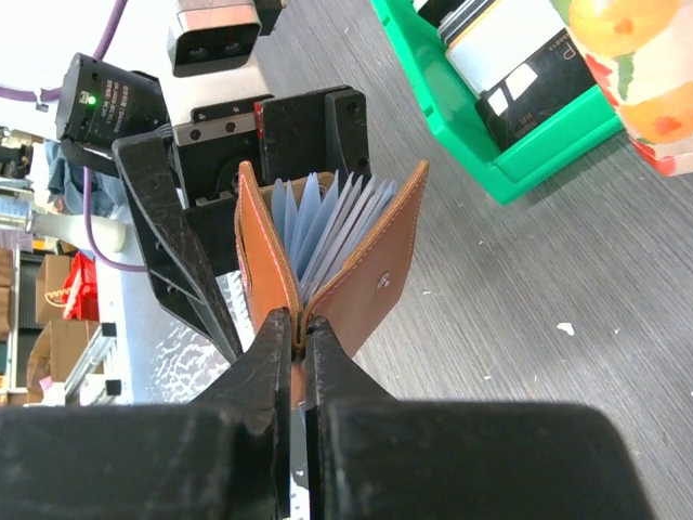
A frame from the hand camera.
lens-to-point (349, 94) distance ... 26.6 cm
point (28, 93) depth (from camera) ... 34.5 cm
Euclidean distance point (559, 64) to point (324, 326) ... 26.2 cm
distance from camera to point (664, 125) ... 17.2 cm
camera range to point (559, 64) ... 30.0 cm
Distance (point (664, 125), point (171, 392)) ... 64.5 cm
depth of point (171, 392) ... 65.0 cm
distance camera to point (640, 327) ... 26.9 cm
